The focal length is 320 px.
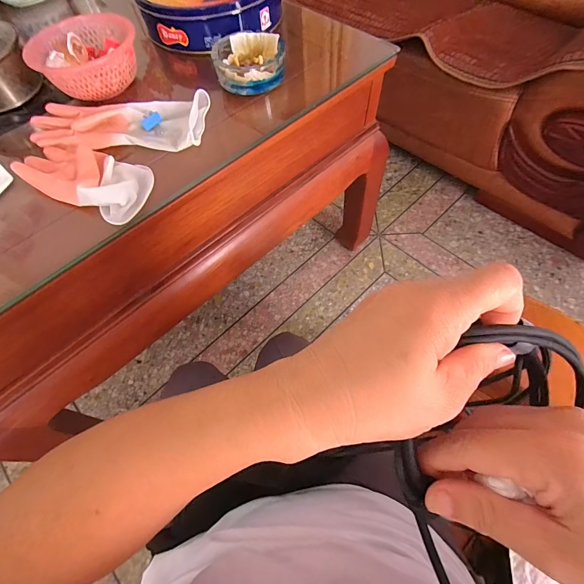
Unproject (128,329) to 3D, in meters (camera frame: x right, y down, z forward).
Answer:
(-0.295, 0.068, 0.573)

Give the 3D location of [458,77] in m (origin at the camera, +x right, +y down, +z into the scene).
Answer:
(0.498, -0.642, 0.955)

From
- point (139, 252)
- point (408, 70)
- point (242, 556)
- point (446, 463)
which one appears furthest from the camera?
point (408, 70)

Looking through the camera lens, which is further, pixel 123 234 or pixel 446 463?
pixel 123 234

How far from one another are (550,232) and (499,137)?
381 mm

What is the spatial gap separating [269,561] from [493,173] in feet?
4.042

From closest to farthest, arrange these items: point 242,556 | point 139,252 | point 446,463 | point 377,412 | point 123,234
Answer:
point 377,412
point 446,463
point 242,556
point 123,234
point 139,252

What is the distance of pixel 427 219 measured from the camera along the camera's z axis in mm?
1181

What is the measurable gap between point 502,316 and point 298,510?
29.5 cm

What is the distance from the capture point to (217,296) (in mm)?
1085

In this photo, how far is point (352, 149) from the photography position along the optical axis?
2.394 ft

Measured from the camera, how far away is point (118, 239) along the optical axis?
445 millimetres

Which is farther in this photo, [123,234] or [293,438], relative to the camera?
[123,234]

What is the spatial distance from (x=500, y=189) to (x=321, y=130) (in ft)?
2.658

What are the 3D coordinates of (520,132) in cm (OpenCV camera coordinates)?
(66.6, -46.7, 93.0)

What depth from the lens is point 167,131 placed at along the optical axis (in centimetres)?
52.3

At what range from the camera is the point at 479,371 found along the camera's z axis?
156 millimetres

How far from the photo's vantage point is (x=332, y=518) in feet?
1.023

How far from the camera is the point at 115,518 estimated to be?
0.156 meters

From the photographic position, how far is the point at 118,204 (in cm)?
42.7

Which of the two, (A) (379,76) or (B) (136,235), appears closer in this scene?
(B) (136,235)

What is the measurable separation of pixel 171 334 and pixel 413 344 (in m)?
0.992

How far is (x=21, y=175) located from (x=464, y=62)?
1.148 metres
